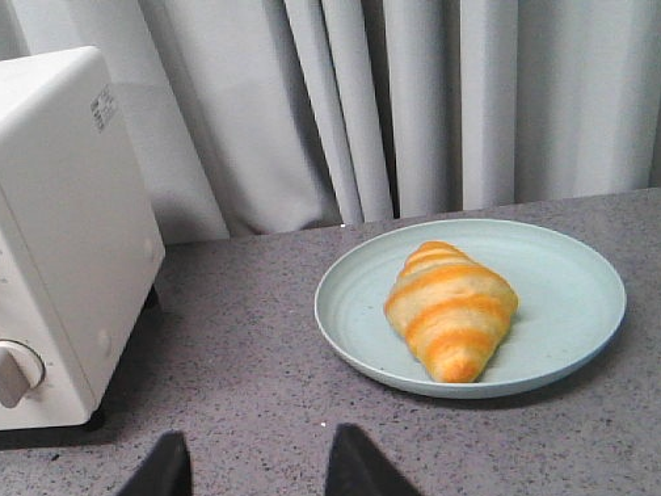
quick one: does the pale teal plate at (x=571, y=291) move right or left to get to the bread? Left.
Does the bread span more than 35 millimeters in width? (Y/N) Y.
